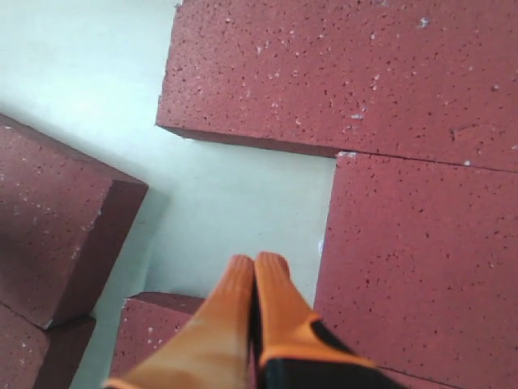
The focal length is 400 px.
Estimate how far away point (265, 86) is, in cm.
26.0
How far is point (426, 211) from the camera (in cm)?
22.7
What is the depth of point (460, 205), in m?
0.22
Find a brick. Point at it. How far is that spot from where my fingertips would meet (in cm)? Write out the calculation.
Where the fingertips would meet: at (255, 283), depth ≈ 12.0 cm
Brick: at (416, 285), depth ≈ 22.5 cm
Ahead = object depth - fingertip depth = 22.5 - 12.0 = 10.5 cm
Right of the fingertips ≈ 8.9 cm
Down from the fingertips ≈ 2.9 cm
Total distance = sqrt(ahead^2 + right^2 + down^2) = sqrt(10.5^2 + 8.9^2 + 2.9^2) = 14.1 cm
